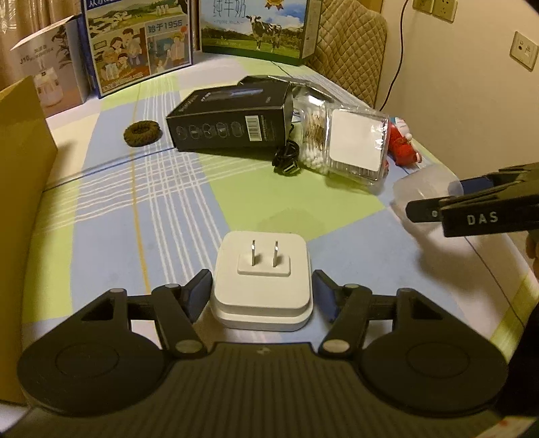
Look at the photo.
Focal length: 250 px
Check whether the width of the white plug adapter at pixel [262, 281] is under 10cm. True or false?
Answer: true
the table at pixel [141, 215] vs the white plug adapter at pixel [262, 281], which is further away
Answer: the table
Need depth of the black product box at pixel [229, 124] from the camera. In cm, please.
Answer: ~24cm
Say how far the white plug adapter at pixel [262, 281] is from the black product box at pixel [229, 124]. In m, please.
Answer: ~0.16m
